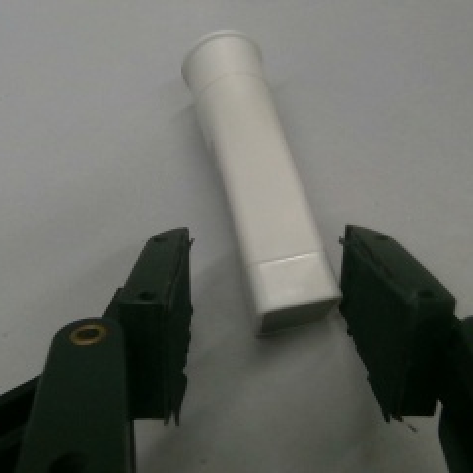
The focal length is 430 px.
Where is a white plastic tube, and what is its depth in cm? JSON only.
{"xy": [290, 278], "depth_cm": 9.7}
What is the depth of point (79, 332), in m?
0.07
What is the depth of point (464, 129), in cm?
14.2
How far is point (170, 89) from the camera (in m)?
0.16
